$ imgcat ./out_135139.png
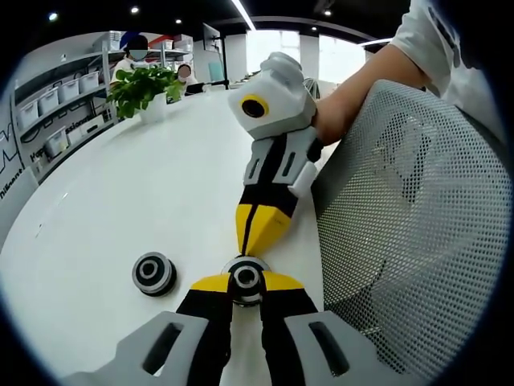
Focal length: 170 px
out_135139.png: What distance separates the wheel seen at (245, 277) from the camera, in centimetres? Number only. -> 12
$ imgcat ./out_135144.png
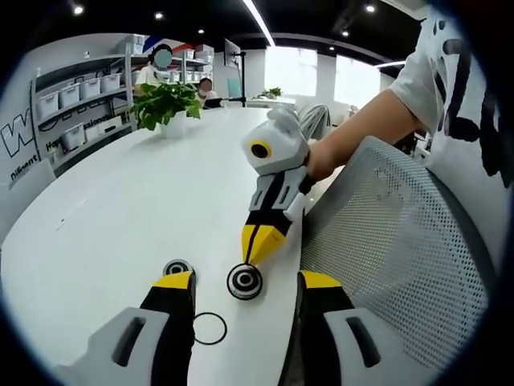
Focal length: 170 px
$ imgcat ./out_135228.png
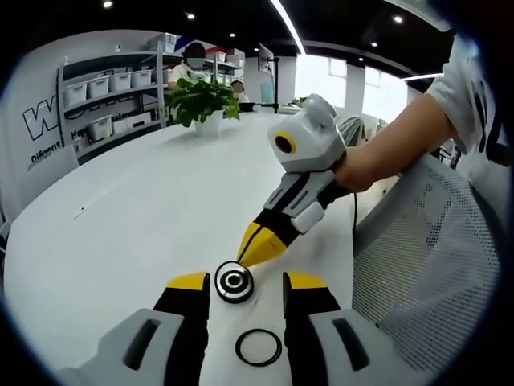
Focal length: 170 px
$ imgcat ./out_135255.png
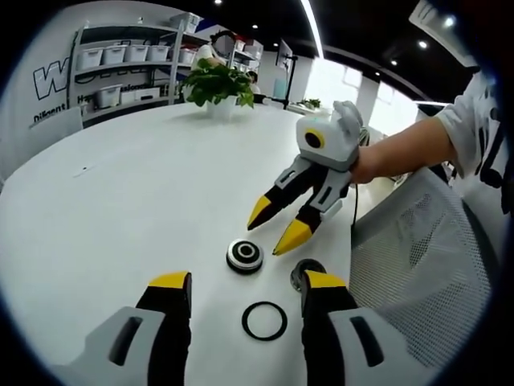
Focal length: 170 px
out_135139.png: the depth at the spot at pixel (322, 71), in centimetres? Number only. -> 379
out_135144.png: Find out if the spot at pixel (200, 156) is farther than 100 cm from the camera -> No
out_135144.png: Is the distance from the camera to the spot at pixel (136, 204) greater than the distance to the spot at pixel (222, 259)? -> Yes
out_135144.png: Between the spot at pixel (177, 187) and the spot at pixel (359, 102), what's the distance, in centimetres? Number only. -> 566
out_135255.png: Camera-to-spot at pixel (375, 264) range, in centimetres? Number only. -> 20
